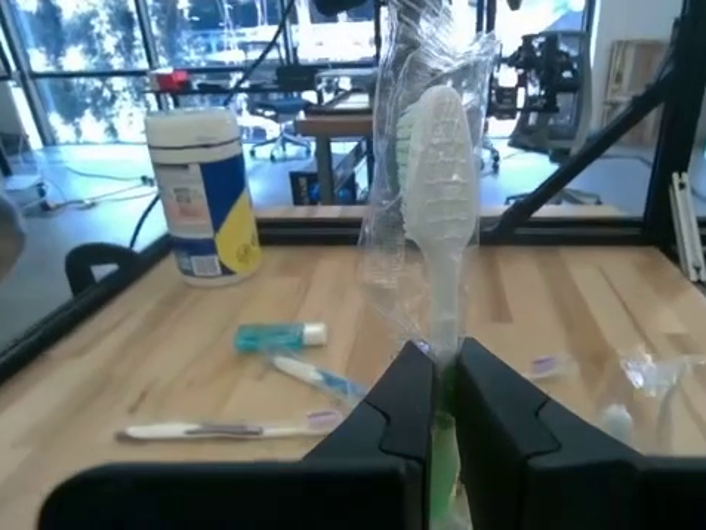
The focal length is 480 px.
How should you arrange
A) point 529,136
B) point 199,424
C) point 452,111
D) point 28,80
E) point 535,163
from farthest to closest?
point 28,80 → point 535,163 → point 529,136 → point 199,424 → point 452,111

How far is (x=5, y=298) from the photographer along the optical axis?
258.4 centimetres

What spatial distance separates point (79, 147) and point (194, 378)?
5.352 metres

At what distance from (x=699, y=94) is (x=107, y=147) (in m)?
5.319

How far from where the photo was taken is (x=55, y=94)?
4.829m

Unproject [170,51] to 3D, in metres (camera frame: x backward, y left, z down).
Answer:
(-4.522, 1.636, -1.942)

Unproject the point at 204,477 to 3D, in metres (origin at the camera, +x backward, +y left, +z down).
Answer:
(-0.036, 0.011, 0.015)

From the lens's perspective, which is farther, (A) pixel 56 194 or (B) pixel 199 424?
(A) pixel 56 194

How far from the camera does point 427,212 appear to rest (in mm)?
96

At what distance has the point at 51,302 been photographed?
249.9 cm

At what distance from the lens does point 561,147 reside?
2.790 metres

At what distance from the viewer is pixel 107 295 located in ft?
2.043

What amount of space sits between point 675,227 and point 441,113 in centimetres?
65.1

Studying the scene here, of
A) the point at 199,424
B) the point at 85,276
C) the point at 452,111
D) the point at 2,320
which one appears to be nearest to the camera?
the point at 452,111

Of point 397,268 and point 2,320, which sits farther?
point 2,320

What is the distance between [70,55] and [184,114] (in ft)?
16.694

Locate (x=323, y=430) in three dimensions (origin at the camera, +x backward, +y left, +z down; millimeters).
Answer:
(-385, 23, 132)

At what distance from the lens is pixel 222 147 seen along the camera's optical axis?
572 millimetres

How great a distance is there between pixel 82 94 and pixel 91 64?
29.7 centimetres

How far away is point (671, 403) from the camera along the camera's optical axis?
0.372 meters

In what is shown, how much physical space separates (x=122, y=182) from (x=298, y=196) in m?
2.408

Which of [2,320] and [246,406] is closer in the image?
[246,406]

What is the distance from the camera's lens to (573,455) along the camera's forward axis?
0.056m
